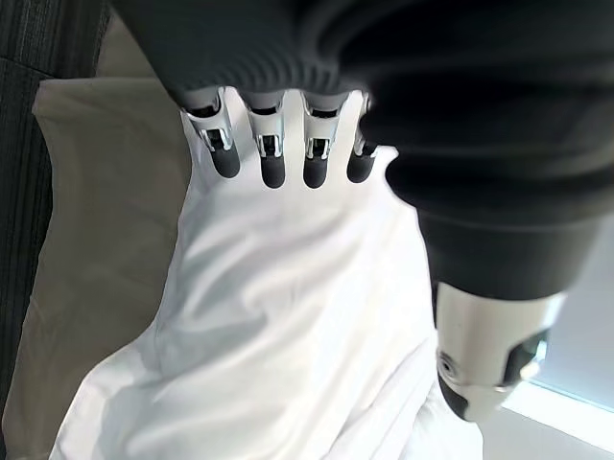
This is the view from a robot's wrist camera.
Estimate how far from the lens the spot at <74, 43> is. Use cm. 45.5 centimetres
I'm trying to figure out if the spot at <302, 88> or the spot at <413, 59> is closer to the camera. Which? The spot at <413, 59>
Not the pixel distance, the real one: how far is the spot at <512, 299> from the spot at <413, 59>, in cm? 5.2 centimetres
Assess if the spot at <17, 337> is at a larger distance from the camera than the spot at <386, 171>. Yes
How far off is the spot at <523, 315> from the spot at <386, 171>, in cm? 4.5 centimetres
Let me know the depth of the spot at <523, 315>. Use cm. 6.7 centimetres
